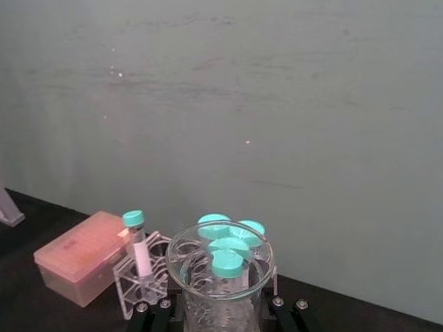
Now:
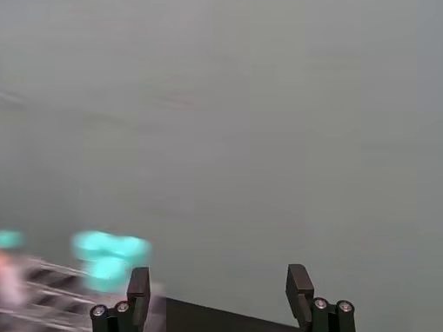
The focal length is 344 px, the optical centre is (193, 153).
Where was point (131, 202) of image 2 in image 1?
[239, 177]
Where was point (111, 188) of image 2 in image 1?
[219, 163]
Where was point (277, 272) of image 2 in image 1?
[400, 256]
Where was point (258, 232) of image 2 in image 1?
[378, 212]
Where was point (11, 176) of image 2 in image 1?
[128, 152]
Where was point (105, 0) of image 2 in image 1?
out of view
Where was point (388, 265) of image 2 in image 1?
out of view
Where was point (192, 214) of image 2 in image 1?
[303, 190]
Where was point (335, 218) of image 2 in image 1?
out of view
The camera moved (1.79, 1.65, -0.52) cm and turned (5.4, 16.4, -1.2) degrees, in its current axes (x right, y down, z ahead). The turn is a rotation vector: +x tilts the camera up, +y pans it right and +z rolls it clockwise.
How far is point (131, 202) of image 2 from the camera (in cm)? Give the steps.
Same point in image 1: (239, 177)
Lens distortion: small
Corrected for the turn = (239, 177) rotated by (-5.4, -16.4, 1.2) degrees = (139, 210)
Parallax in x = 139 - 131 = 8 px, too small to triangulate
Depth by eye ≈ 73.9 cm
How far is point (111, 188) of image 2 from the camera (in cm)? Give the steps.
Same point in image 1: (219, 163)
Lens distortion: small
Corrected for the turn = (219, 163) rotated by (-5.4, -16.4, 1.2) degrees = (119, 196)
Parallax in x = 119 - 111 = 8 px, too small to triangulate
Depth by eye ≈ 74.2 cm
